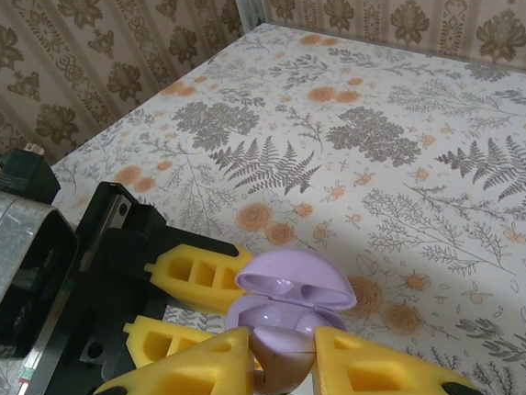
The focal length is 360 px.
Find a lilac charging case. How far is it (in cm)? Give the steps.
Pixel: (296, 288)
Endpoints: (240, 286), (355, 298)
Size in the image = sqrt((355 - 240)^2 + (298 - 286)^2) = 116 px
Real size ≈ 4.5 cm
Distance = focal length * real size / size in the image = 360 * 4.5 / 116 = 14.0 cm
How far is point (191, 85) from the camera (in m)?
0.634
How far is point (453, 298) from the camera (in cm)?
30.3
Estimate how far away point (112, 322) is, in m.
0.140
